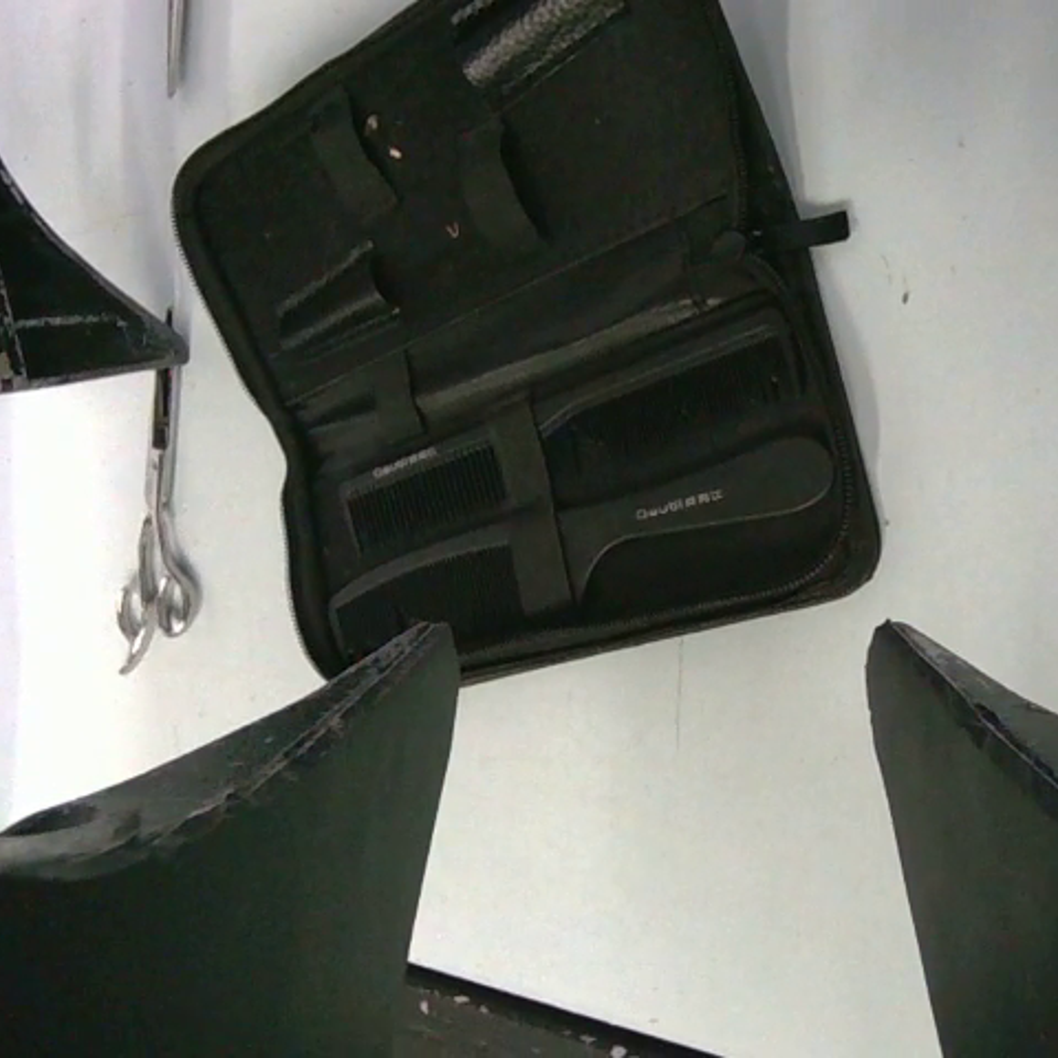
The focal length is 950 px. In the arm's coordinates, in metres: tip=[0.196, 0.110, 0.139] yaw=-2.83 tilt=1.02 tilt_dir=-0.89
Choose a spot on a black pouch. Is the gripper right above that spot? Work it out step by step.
Black pouch: pixel (497, 232)
Where the gripper would land: (904, 610)
Offset right in the picture ≈ -0.121 m
Offset up in the picture ≈ 0.119 m
Picture right, in the arm's axes = (cos(yaw), sin(yaw)) = (cos(-2.83), sin(-2.83)) = (-0.952, -0.307)
Picture up, in the arm's axes = (-sin(yaw), cos(yaw)) = (0.307, -0.952)
Move = offset right × picture right + offset up × picture up = -0.121 × (-0.952, -0.307) + 0.119 × (0.307, -0.952) = (0.152, -0.076) m
Target = tip + move = (0.196, 0.110) + (0.152, -0.076) = (0.348, 0.034) m
Length of the move = √(0.152² + (-0.076)²) = 0.170 m
Lined up (within 0.02 m)? 0.170 ≥ 0.02, so no
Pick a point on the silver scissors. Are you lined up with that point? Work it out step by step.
Silver scissors: pixel (159, 605)
Where the gripper would land: (904, 610)
Offset right in the picture ≈ -0.339 m
Offset up in the picture ≈ -0.004 m
Picture right, in the arm's axes = (cos(yaw), sin(yaw)) = (cos(-2.83), sin(-2.83)) = (-0.952, -0.307)
Picture up, in the arm's axes = (-sin(yaw), cos(yaw)) = (0.307, -0.952)
Move = offset right × picture right + offset up × picture up = -0.339 × (-0.952, -0.307) + (-0.004) × (0.307, -0.952) = (0.322, 0.108) m
Target = tip + move = (0.196, 0.110) + (0.322, 0.108) = (0.518, 0.218) m
Length of the move = √(0.322² + 0.108²) = 0.340 m
Lined up (within 0.02 m)? 0.340 ≥ 0.02, so no
